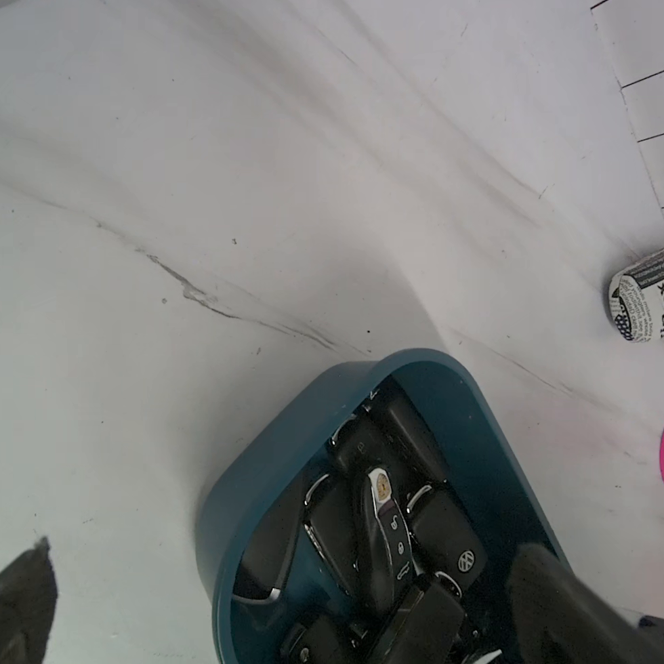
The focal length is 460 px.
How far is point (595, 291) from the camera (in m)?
0.410
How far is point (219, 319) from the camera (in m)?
0.233
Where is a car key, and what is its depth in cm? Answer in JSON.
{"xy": [448, 541], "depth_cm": 26.4}
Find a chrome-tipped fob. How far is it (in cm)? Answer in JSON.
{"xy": [384, 558], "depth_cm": 23.6}
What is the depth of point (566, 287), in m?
0.387
